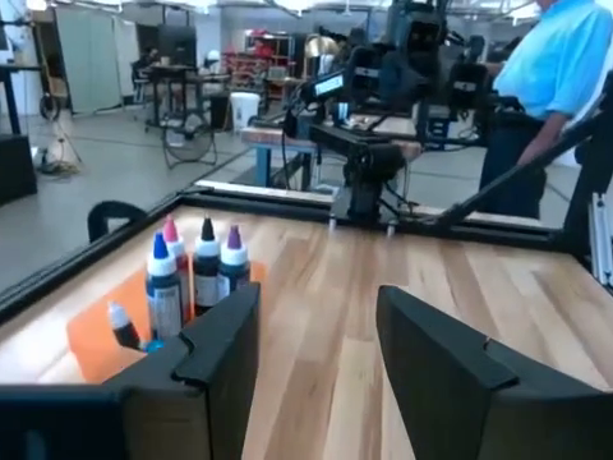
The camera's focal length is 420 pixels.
Q1. Should you shift left or right to be lined up with the bottle @ (207, 248)?
A1. Left

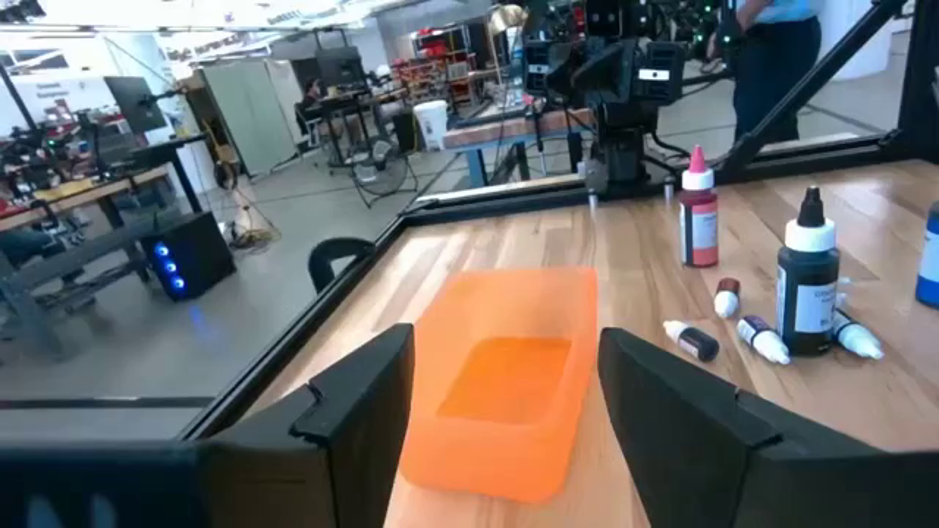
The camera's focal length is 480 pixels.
Q2. Should you shift left or right to be lined up with the red bottle @ (699, 198)?
A2. Right

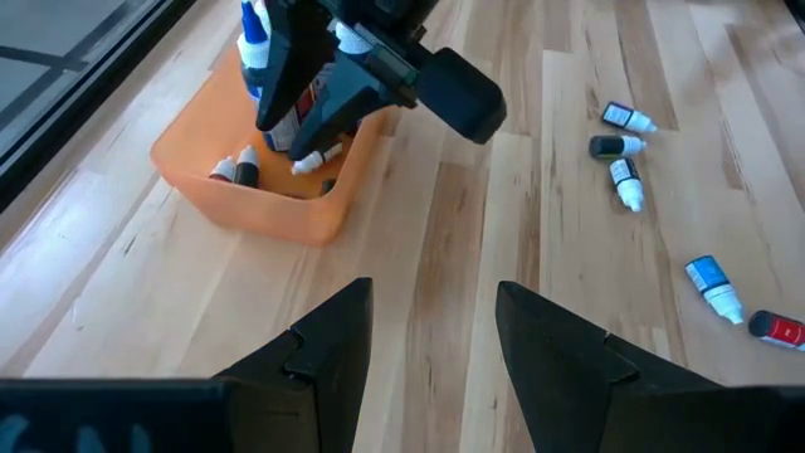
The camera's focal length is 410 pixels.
Q3. Should you shift left or right to be lined up with the orange tray @ (283, 212)?
A3. Left

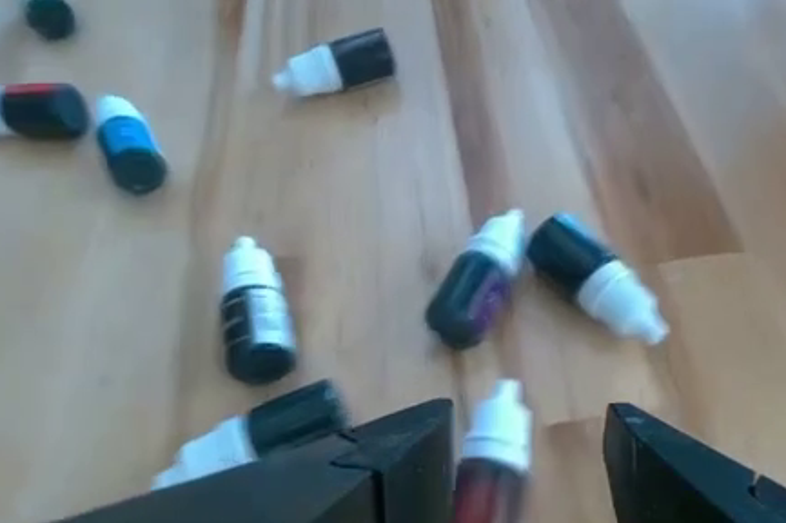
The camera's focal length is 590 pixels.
Q4. Should you shift left or right to be lined up with the dark food coloring bottle @ (472, 295)?
A4. Left

